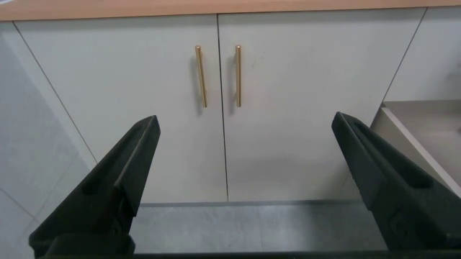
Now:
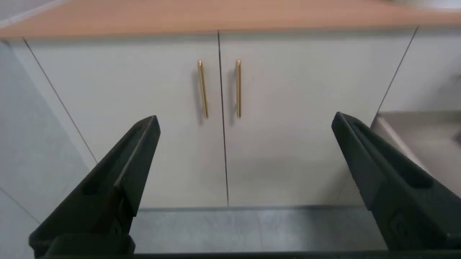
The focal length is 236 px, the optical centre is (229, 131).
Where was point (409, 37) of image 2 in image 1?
[417, 20]
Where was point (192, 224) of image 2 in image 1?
[191, 220]
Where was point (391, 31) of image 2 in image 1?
[398, 14]
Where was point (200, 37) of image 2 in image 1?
[198, 21]
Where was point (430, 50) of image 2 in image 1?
[438, 36]
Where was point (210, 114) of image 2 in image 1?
[209, 103]
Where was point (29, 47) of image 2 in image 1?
[20, 32]
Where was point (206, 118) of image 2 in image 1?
[205, 108]
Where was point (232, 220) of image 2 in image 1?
[232, 216]
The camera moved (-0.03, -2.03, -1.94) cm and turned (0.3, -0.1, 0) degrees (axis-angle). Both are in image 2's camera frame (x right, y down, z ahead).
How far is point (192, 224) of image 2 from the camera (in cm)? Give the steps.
Same point in image 1: (191, 220)
Lens distortion: small
Without the rotation = (191, 220) rotated by (-0.3, 0.1, 0) degrees = (191, 221)
Parallax in y = 221 − 224 = -3 px, too small to triangulate
Depth ≈ 93.1 cm
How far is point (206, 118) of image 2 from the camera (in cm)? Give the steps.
Same point in image 1: (205, 108)
Lens distortion: small
Without the rotation = (205, 108) rotated by (-0.3, 0.1, 0) degrees = (205, 109)
Parallax in y = 109 − 118 = -9 px, too small to triangulate
Depth ≈ 58.1 cm
